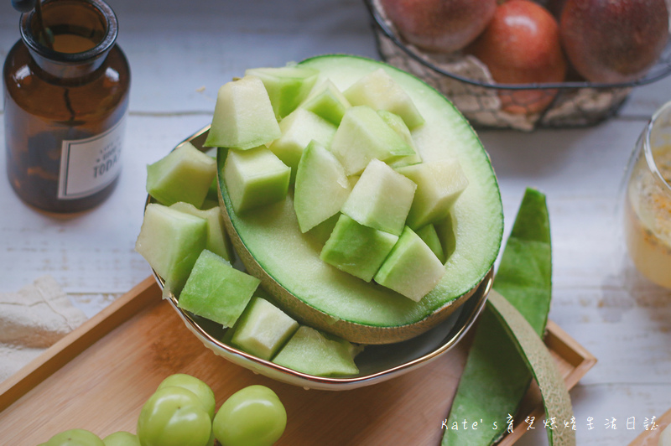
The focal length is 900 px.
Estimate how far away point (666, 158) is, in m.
0.485
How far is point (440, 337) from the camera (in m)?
0.399
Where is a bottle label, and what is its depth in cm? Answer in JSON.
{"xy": [90, 163], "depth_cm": 43.0}
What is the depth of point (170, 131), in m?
0.507
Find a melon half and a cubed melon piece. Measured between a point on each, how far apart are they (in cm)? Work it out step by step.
Melon half: pixel (348, 292), depth ≈ 36.1 cm
Cubed melon piece: pixel (319, 186), depth ≈ 36.3 cm
Gap in the image plane ≈ 4.4 cm
Depth gap = 36.3 − 36.1 = 0.2 cm
Straight-line distance = √(gap in the image plane² + depth gap²) = √(4.4² + 0.2²) = 4.4 cm
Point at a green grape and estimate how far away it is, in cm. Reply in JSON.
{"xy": [194, 388], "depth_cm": 35.5}
